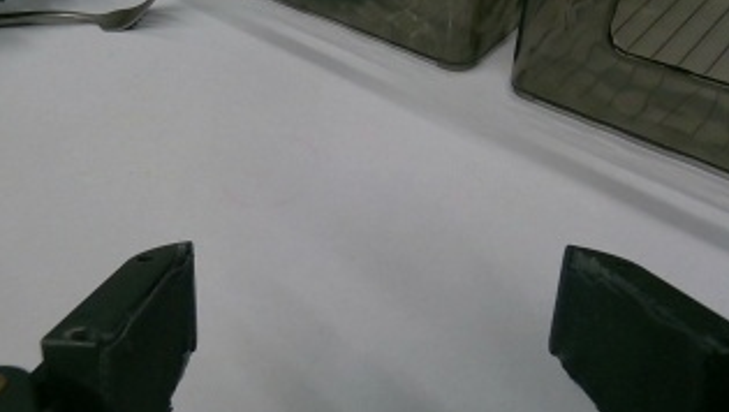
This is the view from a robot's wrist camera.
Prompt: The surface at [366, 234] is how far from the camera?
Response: 170 millimetres

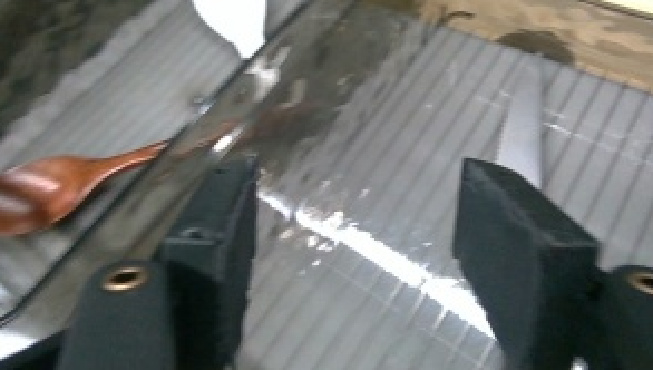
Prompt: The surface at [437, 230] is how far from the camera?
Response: 216 millimetres

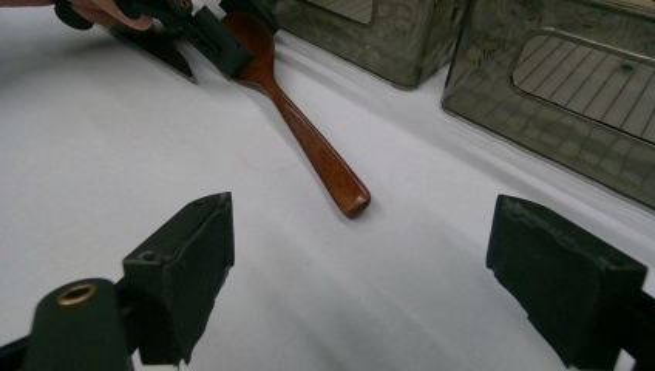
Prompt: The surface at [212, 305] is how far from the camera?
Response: 78 millimetres

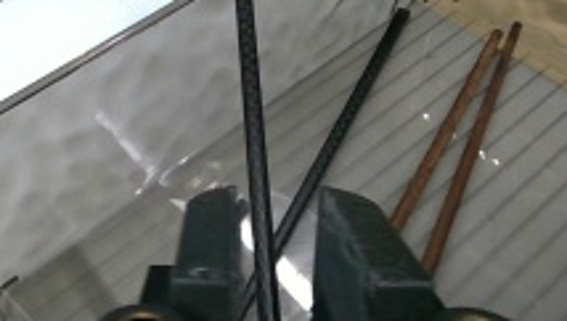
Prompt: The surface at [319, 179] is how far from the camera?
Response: 233 millimetres

